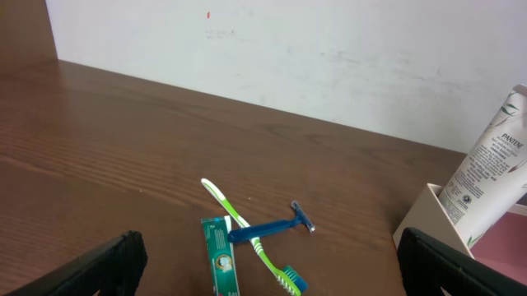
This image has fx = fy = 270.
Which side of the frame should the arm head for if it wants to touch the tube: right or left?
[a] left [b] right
b

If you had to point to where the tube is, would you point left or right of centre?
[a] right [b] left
a

